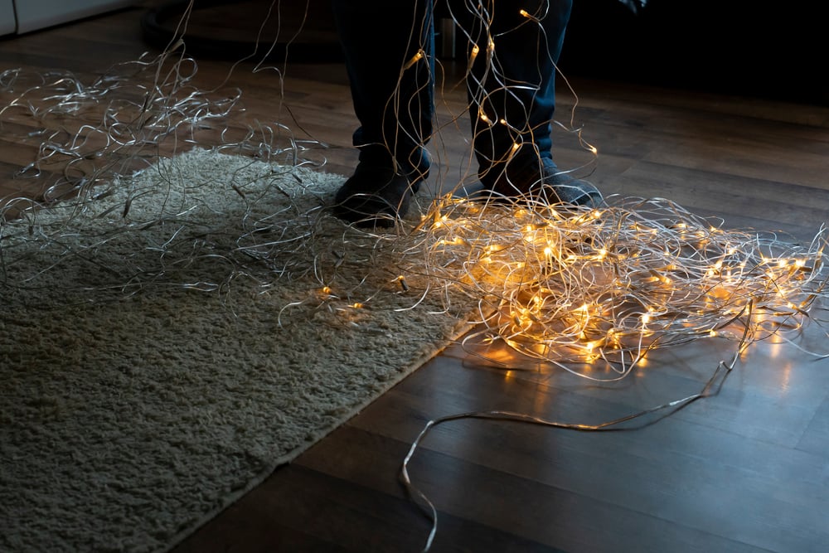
**i wonder if the dark shoe at pixel x=541, y=184 is wider than 0.14 m
Reply YES or NO.**
NO

**I want to know how far the dark shoe at pixel x=541, y=184 is from the pile of glowing lights at pixel x=617, y=278. Answer in m.**
Looks like 0.34 m.

**Longest side of the pile of glowing lights at pixel x=617, y=278 — how long, in m?**
It measures roughly 0.76 m.

